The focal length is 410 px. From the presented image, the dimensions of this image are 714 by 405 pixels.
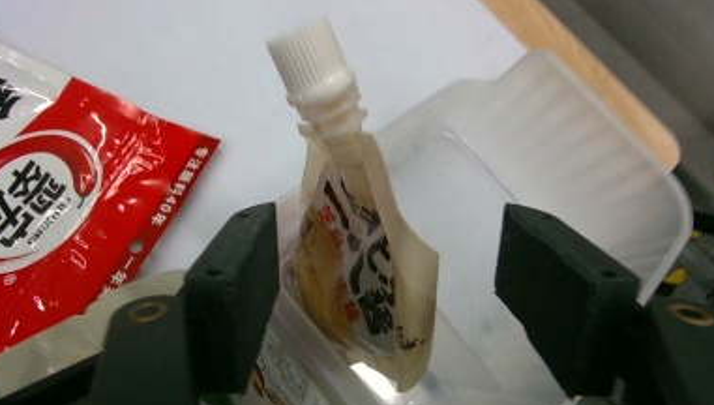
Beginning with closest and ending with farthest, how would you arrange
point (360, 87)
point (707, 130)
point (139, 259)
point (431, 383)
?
1. point (139, 259)
2. point (431, 383)
3. point (360, 87)
4. point (707, 130)

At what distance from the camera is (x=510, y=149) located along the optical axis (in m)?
0.279

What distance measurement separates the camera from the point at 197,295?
6.8 cm

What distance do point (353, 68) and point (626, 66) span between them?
1406mm

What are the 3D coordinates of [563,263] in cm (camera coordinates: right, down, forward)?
(3.8, 1.1, 7.6)

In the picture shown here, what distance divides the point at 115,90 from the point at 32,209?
3.39 inches

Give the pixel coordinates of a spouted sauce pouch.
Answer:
[360, 254]

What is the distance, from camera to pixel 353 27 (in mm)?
318

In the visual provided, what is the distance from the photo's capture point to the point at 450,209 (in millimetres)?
280

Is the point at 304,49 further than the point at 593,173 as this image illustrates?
No

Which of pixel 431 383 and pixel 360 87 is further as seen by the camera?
pixel 360 87

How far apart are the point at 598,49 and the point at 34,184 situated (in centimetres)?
155.6

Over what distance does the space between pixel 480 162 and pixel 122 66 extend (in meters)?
0.251

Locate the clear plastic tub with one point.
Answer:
[604,158]

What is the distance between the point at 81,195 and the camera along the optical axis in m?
0.224

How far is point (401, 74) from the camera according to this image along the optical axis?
12.32 inches

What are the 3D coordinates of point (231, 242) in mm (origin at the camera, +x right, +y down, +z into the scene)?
(-25, 8, 81)

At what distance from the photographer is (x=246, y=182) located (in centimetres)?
25.3

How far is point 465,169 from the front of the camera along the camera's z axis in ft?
0.963
